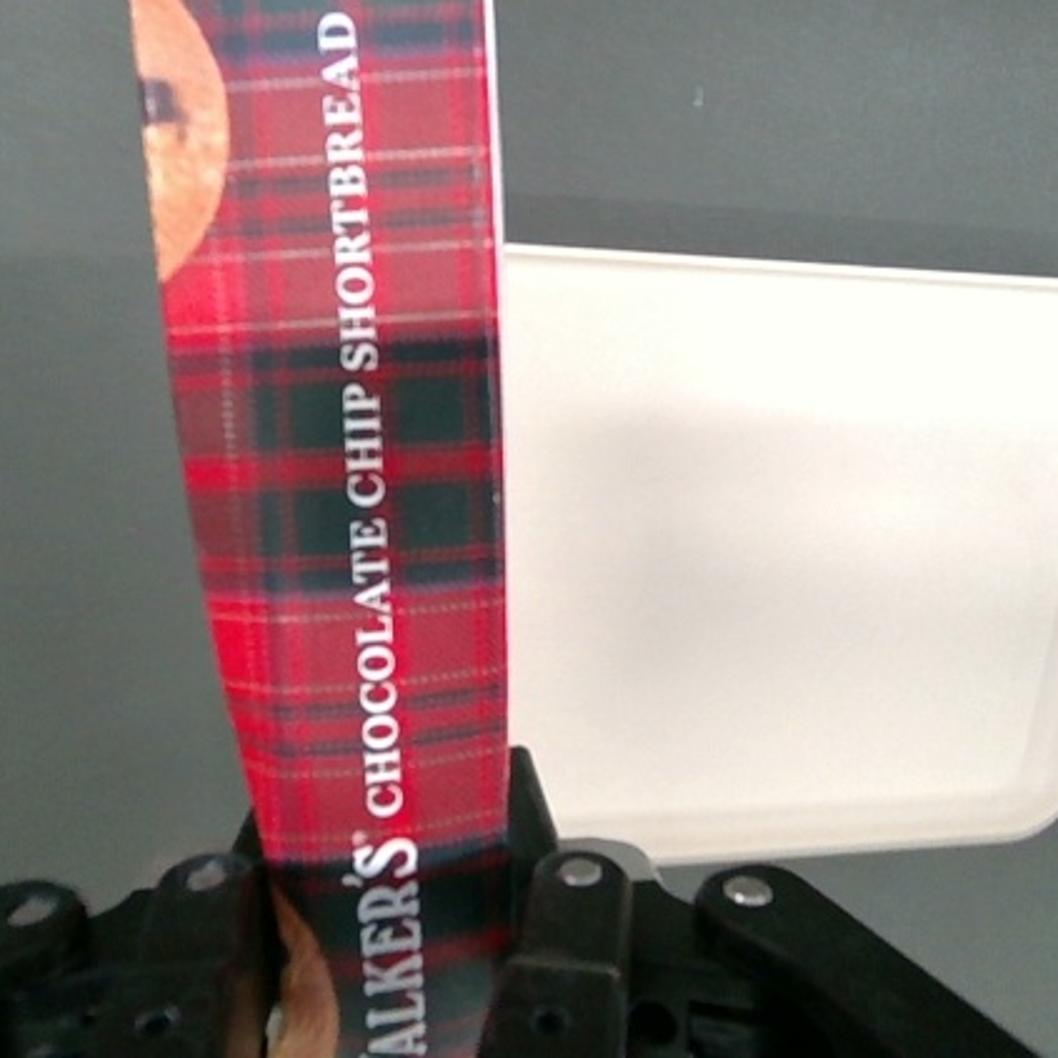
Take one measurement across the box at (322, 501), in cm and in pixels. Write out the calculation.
True size ≈ 3.5 cm
Endpoints: (191, 508), (501, 492)
Apparent size = √((501 − 191)² + (508 − 492)²) = 310 px
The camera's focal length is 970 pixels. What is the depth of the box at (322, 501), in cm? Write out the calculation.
Distance from the camera = focal length × true size ÷ apparent size = 970 × 3.5 ÷ 310 = 11.0 cm
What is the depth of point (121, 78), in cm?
34.0
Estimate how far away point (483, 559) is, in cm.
11.2
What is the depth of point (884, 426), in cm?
41.6
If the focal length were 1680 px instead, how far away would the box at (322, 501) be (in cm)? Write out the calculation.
Distance from the camera = focal length × true size ÷ apparent size = 1680 × 3.5 ÷ 310 = 19.0 cm
